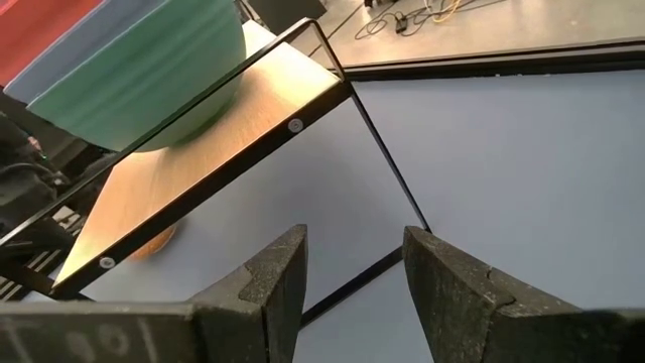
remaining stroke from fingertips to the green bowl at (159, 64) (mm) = 96
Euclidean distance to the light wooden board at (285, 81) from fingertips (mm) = 152
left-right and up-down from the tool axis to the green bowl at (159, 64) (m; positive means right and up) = -0.105, 0.055
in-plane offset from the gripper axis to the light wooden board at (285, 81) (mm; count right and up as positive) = -40, 43
